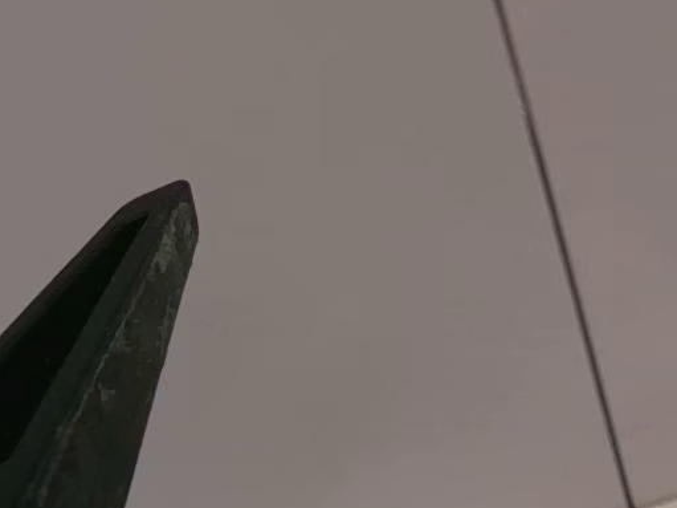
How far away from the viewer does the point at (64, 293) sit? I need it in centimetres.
Around 9.9 cm.
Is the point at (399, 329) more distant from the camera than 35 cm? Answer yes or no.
Yes.
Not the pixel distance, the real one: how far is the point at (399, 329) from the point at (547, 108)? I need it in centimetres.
Around 15.4 cm.
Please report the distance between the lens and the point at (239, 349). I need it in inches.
Around 19.8 in.
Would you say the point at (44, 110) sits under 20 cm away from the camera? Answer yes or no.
No.
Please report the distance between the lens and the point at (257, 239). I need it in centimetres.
Around 46.8 cm.
